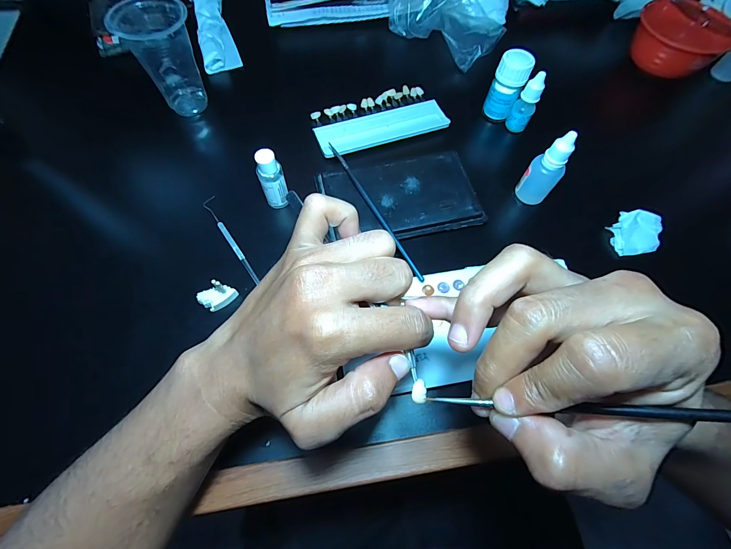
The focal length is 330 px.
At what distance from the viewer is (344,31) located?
45.6 centimetres

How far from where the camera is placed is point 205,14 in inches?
16.95

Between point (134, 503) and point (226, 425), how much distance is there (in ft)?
0.185

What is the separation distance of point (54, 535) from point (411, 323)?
0.674ft

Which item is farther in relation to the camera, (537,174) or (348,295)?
(537,174)

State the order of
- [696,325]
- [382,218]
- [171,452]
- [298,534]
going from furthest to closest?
[298,534] → [382,218] → [171,452] → [696,325]

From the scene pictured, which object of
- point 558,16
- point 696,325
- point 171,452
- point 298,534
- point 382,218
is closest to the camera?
point 696,325

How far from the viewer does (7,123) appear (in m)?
0.372

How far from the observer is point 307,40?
45.4cm

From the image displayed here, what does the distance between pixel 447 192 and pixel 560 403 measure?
0.241 metres

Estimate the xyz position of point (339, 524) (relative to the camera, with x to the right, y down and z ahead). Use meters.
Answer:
(-0.032, 0.316, 0.416)

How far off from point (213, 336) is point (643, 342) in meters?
0.202

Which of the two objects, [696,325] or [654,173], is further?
[654,173]

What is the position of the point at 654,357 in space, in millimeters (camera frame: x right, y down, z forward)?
(98, 28, 112)

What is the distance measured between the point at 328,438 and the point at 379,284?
0.249 ft

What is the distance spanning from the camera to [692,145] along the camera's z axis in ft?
1.668

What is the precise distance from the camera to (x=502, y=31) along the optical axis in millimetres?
422

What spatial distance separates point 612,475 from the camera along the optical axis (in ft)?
0.407

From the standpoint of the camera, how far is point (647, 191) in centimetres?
57.2

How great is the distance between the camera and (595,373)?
0.111 meters

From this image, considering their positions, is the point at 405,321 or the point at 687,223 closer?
the point at 405,321

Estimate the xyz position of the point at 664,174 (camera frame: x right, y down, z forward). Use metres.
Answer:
(0.493, -0.165, 0.544)

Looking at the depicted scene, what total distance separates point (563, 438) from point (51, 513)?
0.805 feet
